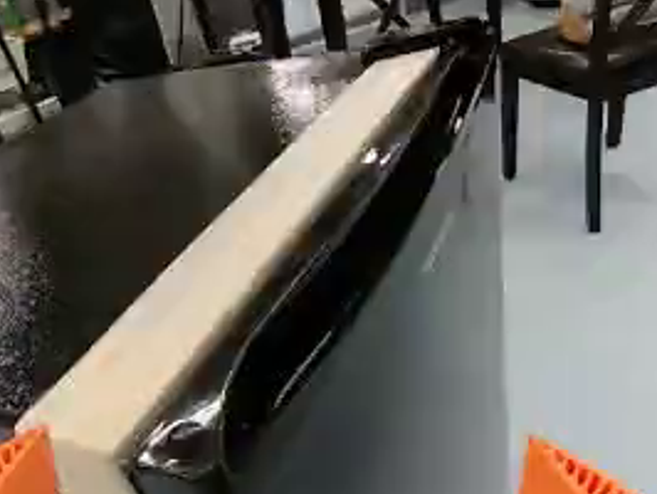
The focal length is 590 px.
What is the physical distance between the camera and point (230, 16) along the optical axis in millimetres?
3101

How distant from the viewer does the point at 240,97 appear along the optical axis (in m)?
0.51

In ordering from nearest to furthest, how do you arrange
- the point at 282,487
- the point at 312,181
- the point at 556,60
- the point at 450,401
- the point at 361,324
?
the point at 282,487 < the point at 361,324 < the point at 312,181 < the point at 450,401 < the point at 556,60

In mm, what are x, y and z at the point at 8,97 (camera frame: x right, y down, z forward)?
(-1255, -580, 2327)

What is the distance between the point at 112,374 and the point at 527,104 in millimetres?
2572

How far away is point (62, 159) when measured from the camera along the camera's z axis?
46.6 centimetres

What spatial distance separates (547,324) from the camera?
1.38 meters

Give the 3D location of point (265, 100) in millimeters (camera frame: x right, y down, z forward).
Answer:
(-50, -114, 483)

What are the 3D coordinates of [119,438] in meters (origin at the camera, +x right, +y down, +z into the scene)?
(-0.069, 0.064, 0.186)

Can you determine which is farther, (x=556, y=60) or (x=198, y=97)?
(x=556, y=60)

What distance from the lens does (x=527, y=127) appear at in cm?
235.8

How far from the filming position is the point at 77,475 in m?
0.20

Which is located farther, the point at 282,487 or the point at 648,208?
the point at 648,208

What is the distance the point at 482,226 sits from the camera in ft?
1.68

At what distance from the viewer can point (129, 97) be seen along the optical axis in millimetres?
593

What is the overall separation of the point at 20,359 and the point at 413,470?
239 mm

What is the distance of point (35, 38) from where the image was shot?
2580 mm

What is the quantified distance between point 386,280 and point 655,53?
154.7 centimetres

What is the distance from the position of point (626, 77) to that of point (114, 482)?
5.448ft

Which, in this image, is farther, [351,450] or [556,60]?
[556,60]

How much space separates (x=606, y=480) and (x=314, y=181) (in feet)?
0.71

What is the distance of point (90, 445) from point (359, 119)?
0.902ft

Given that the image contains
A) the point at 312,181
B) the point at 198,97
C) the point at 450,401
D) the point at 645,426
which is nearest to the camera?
the point at 312,181
